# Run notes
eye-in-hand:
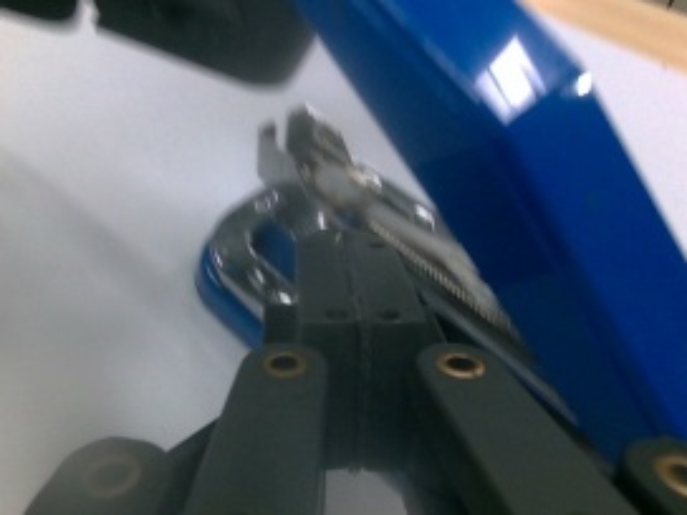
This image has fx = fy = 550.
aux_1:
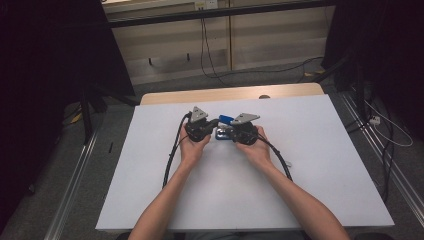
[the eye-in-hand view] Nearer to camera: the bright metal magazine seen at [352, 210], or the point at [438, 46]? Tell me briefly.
Should be the point at [438, 46].
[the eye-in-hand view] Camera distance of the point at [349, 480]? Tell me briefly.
Close to 11 cm.
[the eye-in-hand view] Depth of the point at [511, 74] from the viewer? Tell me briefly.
The camera is 8 cm from the point at [511, 74].
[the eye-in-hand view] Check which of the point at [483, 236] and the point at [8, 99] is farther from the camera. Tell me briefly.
Probably the point at [8, 99].
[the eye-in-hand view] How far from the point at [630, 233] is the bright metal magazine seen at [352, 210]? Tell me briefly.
Roughly 5 cm.
